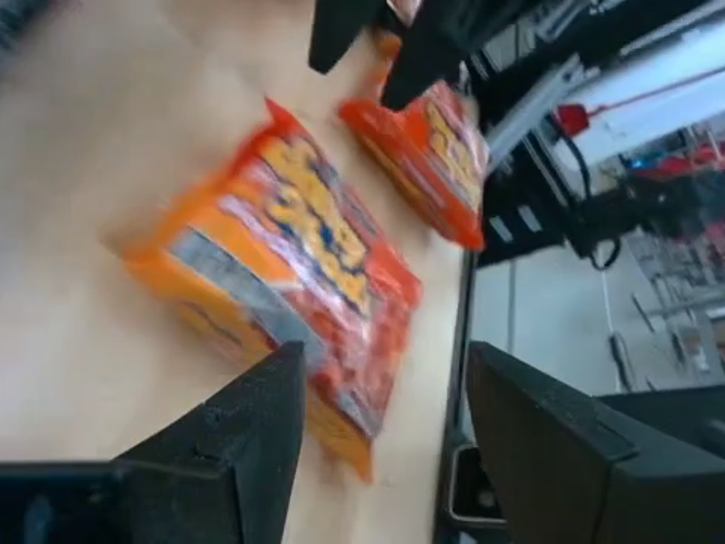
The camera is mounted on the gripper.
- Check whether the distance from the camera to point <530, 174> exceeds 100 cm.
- No.
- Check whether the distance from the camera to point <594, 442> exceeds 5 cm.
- Yes.
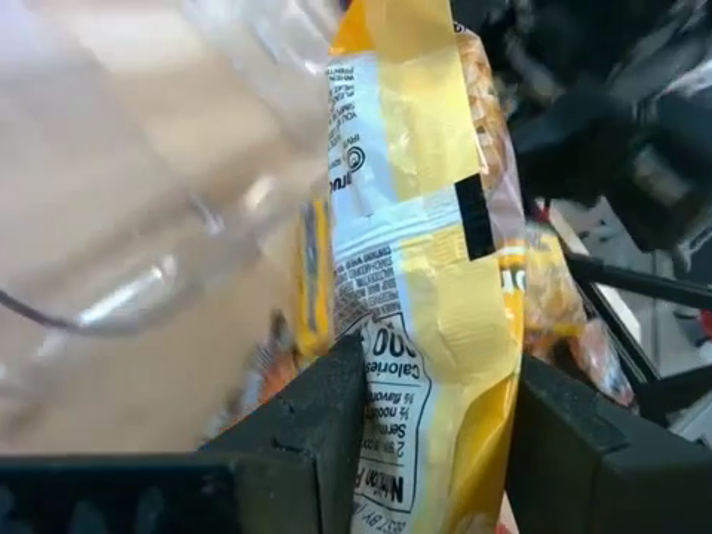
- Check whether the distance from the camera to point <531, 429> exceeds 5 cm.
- Yes.
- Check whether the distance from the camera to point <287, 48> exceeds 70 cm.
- No.
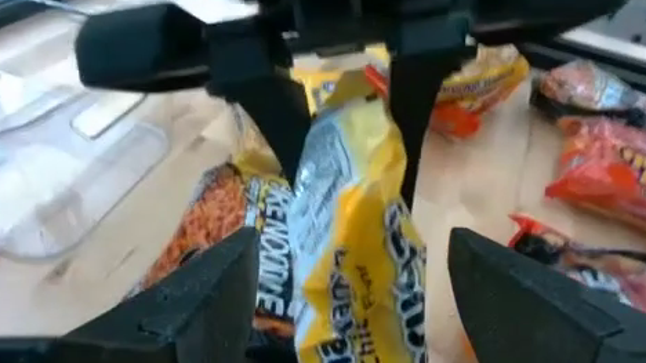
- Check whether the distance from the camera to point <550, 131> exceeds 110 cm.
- No.
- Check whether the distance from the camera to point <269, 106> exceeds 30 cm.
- No.
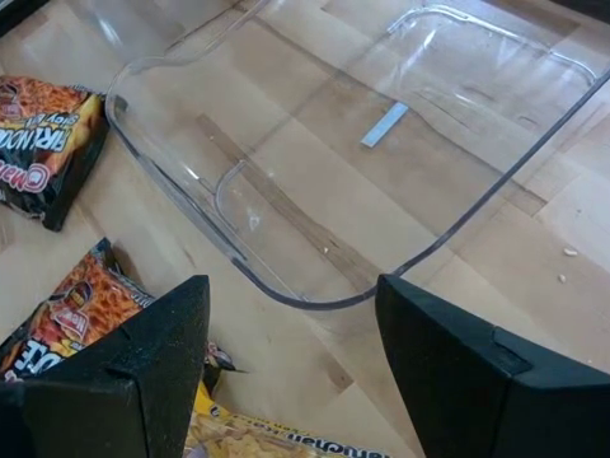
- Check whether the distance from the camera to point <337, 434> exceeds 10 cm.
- Yes.
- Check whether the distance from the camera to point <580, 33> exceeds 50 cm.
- No.
